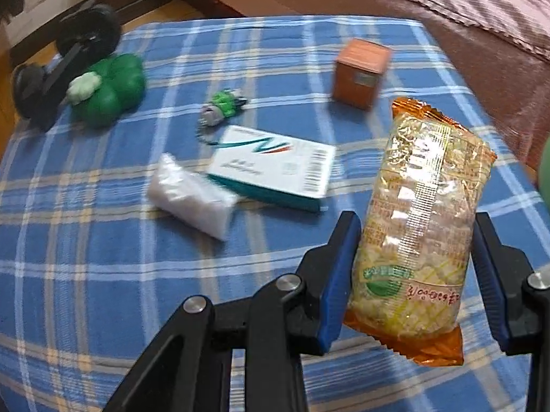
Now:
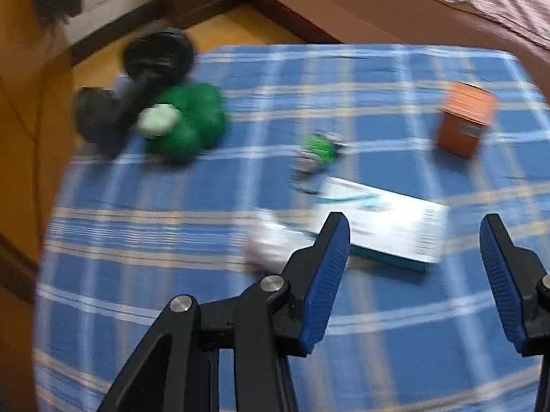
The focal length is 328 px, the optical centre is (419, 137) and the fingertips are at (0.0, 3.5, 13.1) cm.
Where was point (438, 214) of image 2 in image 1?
[326, 154]
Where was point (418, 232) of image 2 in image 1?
[307, 170]
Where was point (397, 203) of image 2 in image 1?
[287, 144]
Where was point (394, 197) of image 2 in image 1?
[284, 139]
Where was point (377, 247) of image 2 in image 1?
[266, 184]
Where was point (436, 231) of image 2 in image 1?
[324, 169]
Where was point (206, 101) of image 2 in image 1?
[127, 69]
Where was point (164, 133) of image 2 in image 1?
[87, 97]
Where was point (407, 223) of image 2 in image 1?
[296, 162]
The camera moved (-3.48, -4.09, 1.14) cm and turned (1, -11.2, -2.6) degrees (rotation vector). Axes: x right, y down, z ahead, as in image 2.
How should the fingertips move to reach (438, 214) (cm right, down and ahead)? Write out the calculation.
In image 1: (326, 154)
Lens distortion: small
Without the rotation = (326, 154) rotated by (-1, 11.2, 2.6) degrees = (392, 156)
Shift in y = 156 - 214 = -58 px
Pixels from centre = 156 - 137 = 19 px
Depth = (focal length * move down - pixels from centre * move ahead) / shift = (328 * (-4.09) - 19 * 1.14) / (-58) = (-1341.52 - 21.66) / (-58) = -1363.18 / (-58) = 23.5 cm
Right of the camera ≈ 1.4 cm
Down from the camera ≈ 5.7 cm
From the fingertips = (right, down, depth) - fingertips = (1.4, 5.7, 23.5) - (0.0, 3.5, 13.1) = (1.4, 2.2, 10.4) cm
Between the fingers? no
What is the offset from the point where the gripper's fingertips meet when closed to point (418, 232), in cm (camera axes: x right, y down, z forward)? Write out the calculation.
In image 1: (307, 170)
Lens distortion: small
Without the rotation = (307, 170) rotated by (-1, 11.2, 2.6) degrees = (373, 171)
Shift in y = 171 - 232 = -61 px
Pixels from centre = 171 - 137 = 34 px
Depth = (focal length * move down - pixels from centre * move ahead) / shift = (328 * (-4.09) - 34 * 1.14) / (-61) = (-1341.52 - 38.76) / (-61) = -1380.28 / (-61) = 22.6 cm
Right of the camera ≈ 0.0 cm
Down from the camera ≈ 6.8 cm
From the fingertips = (right, down, depth) - fingertips = (0.0, 6.8, 22.6) - (0.0, 3.5, 13.1) = (0.0, 3.3, 9.5) cm
Between the fingers? no
